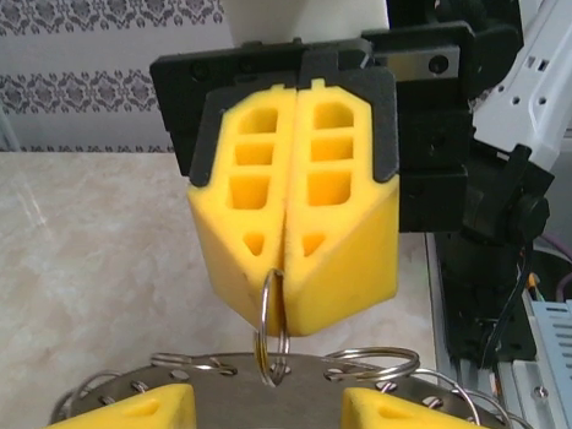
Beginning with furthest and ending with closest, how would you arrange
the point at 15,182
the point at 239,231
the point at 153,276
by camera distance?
the point at 15,182 > the point at 153,276 > the point at 239,231

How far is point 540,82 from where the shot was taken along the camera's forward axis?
0.37m

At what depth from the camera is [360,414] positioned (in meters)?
0.08

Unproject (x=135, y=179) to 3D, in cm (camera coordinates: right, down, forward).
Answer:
(-21.9, -5.1, 69.4)

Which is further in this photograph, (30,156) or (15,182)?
(30,156)

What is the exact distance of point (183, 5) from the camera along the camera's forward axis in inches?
26.90

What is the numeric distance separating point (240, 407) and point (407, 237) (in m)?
0.46

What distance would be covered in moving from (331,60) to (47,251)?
1.762ft

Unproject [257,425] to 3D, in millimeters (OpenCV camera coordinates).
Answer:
(-7, 51, 115)

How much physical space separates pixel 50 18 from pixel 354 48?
74.1 centimetres

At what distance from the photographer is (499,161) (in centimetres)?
38.5

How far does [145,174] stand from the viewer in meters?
0.70

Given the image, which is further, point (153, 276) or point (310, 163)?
point (153, 276)

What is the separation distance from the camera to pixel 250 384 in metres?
0.11

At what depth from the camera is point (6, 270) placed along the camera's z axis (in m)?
0.55

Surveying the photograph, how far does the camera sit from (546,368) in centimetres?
39.8

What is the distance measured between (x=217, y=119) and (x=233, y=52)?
32mm

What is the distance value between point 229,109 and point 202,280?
0.40m

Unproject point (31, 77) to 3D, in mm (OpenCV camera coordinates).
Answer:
(-427, -229, 792)

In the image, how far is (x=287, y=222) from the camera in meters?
0.11

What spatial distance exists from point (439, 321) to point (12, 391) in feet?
1.29

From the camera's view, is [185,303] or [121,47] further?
[121,47]

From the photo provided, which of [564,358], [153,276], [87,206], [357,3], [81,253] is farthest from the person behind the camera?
[87,206]
